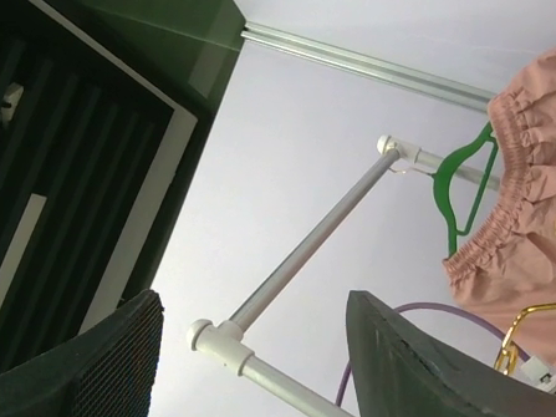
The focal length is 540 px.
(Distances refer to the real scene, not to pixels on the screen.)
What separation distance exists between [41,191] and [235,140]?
1.447 meters

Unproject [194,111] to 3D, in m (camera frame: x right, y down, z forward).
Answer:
(-0.429, -0.494, 2.763)

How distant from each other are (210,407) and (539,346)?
0.594m

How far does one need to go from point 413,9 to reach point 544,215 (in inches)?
13.03

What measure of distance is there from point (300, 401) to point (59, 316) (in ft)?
7.908

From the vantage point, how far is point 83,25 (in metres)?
1.943

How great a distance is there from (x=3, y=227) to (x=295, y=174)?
1.546m

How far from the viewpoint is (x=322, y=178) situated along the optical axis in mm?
1021

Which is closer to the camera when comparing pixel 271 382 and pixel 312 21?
pixel 271 382

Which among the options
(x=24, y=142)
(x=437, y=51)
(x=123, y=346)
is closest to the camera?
(x=123, y=346)

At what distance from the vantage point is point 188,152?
9.192 ft

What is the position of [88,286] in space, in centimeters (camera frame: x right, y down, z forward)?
(-96.6, 40.0, 269.3)

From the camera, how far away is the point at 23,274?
7.446 ft

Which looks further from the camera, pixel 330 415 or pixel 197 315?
pixel 197 315

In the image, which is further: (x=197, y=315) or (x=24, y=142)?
(x=24, y=142)

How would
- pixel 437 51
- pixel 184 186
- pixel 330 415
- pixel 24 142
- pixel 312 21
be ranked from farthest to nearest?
1. pixel 184 186
2. pixel 24 142
3. pixel 312 21
4. pixel 437 51
5. pixel 330 415

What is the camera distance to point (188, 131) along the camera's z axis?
110.72 inches

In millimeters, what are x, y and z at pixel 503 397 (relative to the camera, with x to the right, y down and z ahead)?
(31, 26, 75)

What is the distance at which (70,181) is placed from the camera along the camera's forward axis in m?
2.345

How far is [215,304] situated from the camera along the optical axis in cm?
105.6

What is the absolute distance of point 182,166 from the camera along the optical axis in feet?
9.184

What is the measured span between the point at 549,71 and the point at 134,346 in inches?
26.81

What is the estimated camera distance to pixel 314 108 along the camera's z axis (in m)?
1.045
